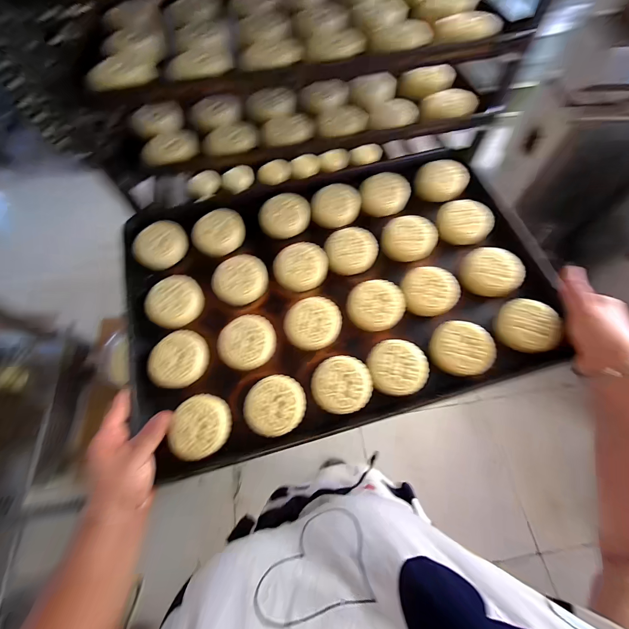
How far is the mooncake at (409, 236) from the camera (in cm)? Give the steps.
Endpoints: (380, 239), (438, 239)
Actual size ~ 9.1 cm
Size in the image = 438 - 380 = 58 px
Focal length ~ 300 px
Distance = focal length * actual size / size in the image = 300 * 9.1 / 58 = 47.1 cm
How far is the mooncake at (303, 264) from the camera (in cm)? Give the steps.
Endpoints: (272, 267), (328, 267)
Actual size ~ 8.6 cm
Size in the image = 328 - 272 = 56 px
Distance = focal length * actual size / size in the image = 300 * 8.6 / 56 = 46.1 cm
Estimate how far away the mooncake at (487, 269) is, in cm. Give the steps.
Endpoints: (458, 272), (525, 272)
Actual size ~ 10.0 cm
Size in the image = 525 - 458 = 67 px
Distance = focal length * actual size / size in the image = 300 * 10.0 / 67 = 44.8 cm
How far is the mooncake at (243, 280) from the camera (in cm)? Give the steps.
Endpoints: (211, 280), (268, 280)
Actual size ~ 8.6 cm
Size in the image = 268 - 211 = 57 px
Distance = focal length * actual size / size in the image = 300 * 8.6 / 57 = 45.3 cm
